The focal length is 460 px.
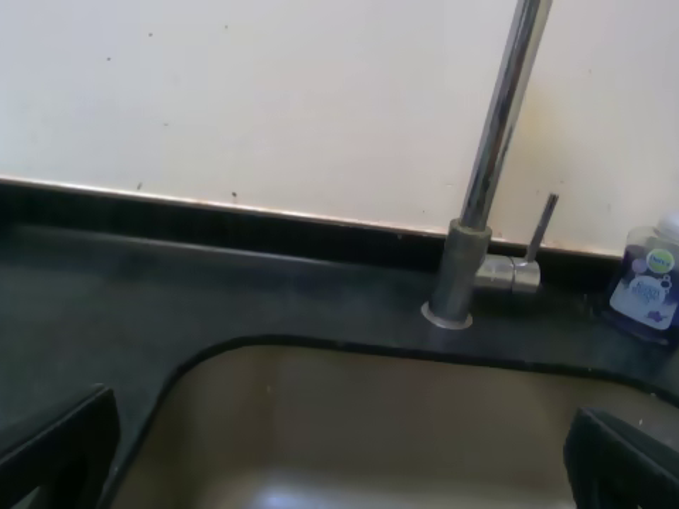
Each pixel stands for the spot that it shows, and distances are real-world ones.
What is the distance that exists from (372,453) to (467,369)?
124 mm

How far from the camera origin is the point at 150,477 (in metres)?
0.291

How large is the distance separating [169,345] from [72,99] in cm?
27.4

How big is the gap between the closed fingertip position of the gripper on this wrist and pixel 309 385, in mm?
319

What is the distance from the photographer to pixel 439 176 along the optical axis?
483 mm

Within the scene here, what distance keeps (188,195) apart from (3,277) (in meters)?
0.182

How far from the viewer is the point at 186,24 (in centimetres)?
42.5

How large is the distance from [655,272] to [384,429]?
11.76 inches

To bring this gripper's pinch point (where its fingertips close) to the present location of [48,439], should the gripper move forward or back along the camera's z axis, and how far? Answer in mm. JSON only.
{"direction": "back", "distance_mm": 23}

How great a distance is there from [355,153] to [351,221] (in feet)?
0.240

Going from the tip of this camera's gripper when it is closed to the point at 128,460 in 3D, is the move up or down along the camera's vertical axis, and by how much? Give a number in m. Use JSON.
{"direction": "down", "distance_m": 0.088}

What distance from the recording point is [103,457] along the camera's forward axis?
0.300 ft

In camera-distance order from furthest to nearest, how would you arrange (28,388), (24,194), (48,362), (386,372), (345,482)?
(24,194), (345,482), (386,372), (48,362), (28,388)

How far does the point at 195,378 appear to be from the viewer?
1.135 ft

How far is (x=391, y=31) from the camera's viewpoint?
428 mm

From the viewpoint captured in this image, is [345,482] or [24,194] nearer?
[345,482]

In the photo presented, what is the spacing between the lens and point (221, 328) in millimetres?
386

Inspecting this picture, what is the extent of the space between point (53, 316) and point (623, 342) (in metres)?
0.518

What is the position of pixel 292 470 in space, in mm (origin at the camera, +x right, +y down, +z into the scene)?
(-45, 203, 432)

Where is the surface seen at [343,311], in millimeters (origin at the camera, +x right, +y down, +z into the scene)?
(3, 53, 431)

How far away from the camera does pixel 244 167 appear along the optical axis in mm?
479

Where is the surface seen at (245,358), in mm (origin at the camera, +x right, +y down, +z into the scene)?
(-77, 85, 378)

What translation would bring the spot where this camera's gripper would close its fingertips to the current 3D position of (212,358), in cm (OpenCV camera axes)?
(-9.9, 4.9, 25.9)

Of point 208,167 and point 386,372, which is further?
point 208,167

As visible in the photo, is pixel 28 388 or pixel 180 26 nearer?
pixel 28 388

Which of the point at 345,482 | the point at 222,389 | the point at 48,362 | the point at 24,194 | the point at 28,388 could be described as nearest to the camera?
the point at 28,388

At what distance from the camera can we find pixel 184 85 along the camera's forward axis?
1.467ft
